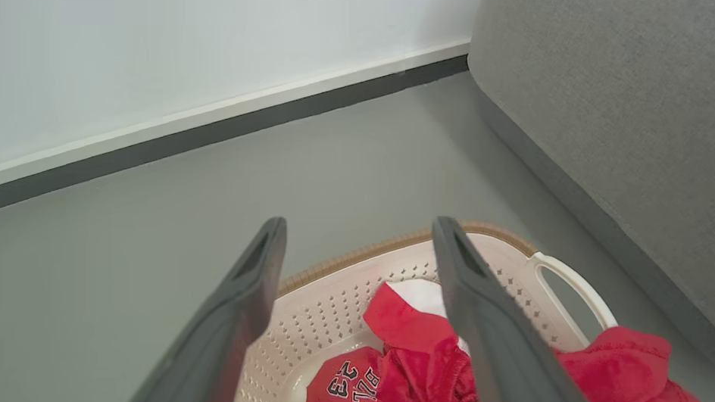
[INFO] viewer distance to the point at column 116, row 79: 47 cm
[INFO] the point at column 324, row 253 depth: 49 cm
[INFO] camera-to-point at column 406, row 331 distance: 35 cm
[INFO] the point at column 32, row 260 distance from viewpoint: 46 cm
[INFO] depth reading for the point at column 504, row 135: 53 cm
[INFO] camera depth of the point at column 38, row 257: 47 cm
